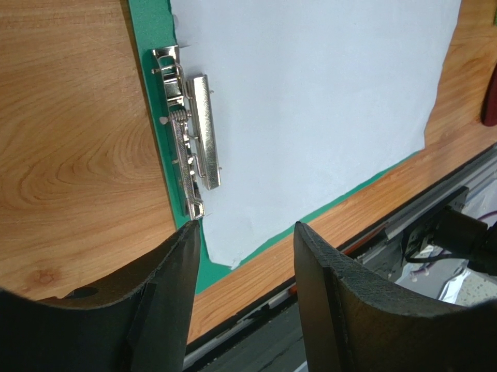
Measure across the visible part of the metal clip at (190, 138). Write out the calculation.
Actual size ≈ 10.0 cm
Endpoints: (174, 45), (203, 212)
Size in the image = √((203 - 174)² + (212 - 45)²) = 169 px
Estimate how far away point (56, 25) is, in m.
0.132
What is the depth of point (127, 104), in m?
0.162
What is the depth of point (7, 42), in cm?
12.4
